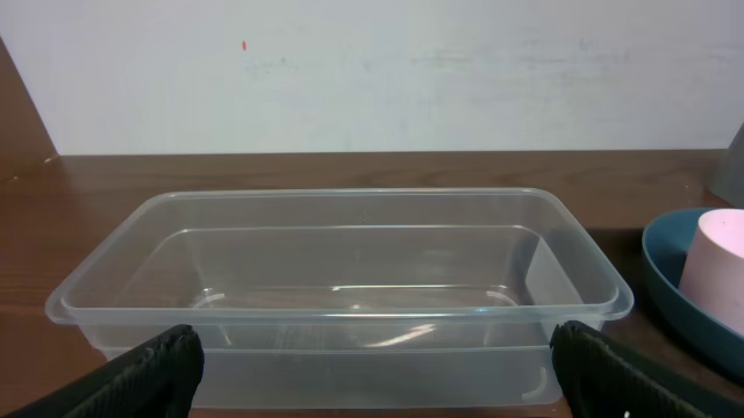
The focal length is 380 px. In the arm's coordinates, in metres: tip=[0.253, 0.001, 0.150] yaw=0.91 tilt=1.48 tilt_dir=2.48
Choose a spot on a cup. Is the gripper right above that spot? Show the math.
Cup: at (712, 283)
Spot straight below the gripper: below the picture
Offset right in the picture ≈ 0.232 m
Offset up in the picture ≈ 0.131 m
Picture right, in the arm's axes = (cos(yaw), sin(yaw)) = (cos(0.91), sin(0.91)) = (0.614, 0.790)
Picture up, in the arm's axes = (-sin(yaw), cos(yaw)) = (-0.790, 0.614)
Move = offset right × picture right + offset up × picture up = 0.232 × (0.614, 0.790) + 0.131 × (-0.790, 0.614) = (0.039, 0.264) m
New position = tip + move = (0.253, 0.001) + (0.039, 0.264) = (0.292, 0.265) m
Length of the move = √(0.039² + 0.264²) = 0.267 m
Lined up (within 0.02 m)? 0.267 ≥ 0.02, so no
